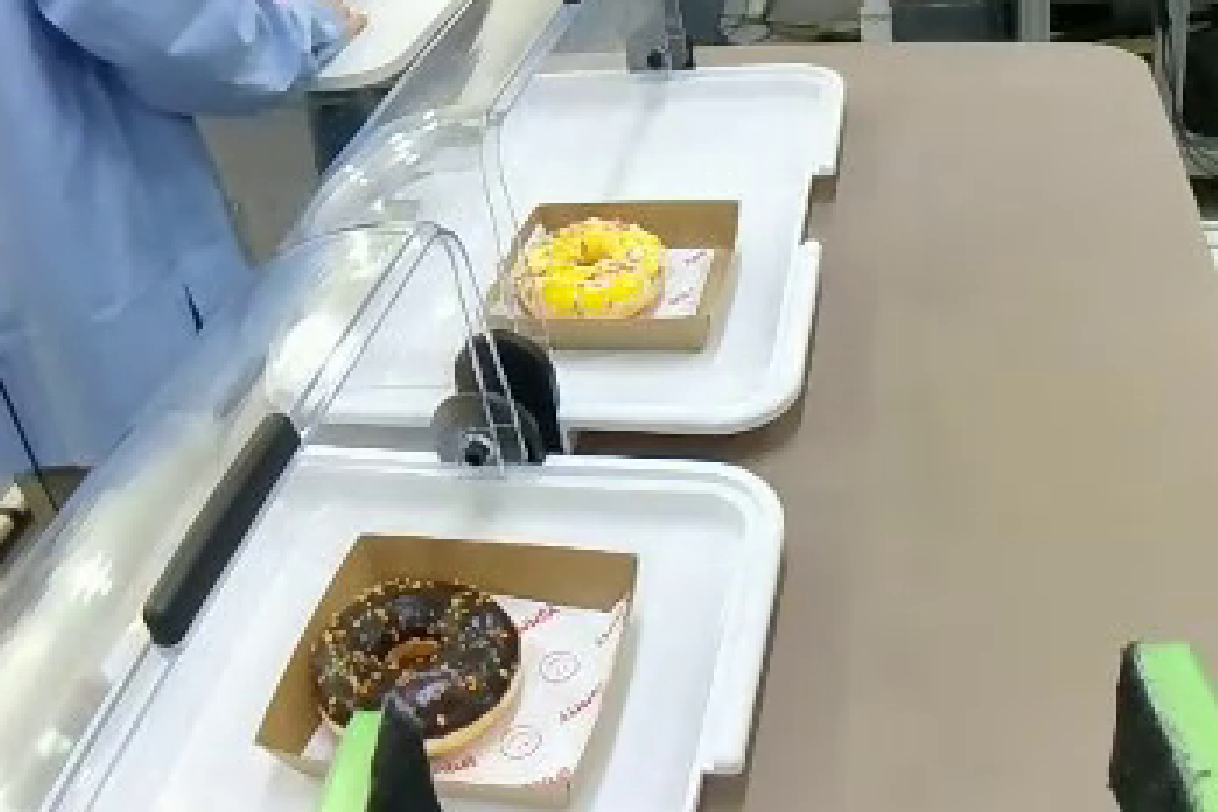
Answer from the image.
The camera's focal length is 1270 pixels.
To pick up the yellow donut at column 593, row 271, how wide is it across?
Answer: 0.088m
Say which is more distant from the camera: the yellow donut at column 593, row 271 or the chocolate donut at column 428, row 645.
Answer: The yellow donut
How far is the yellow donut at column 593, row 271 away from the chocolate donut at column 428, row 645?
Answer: 0.292m
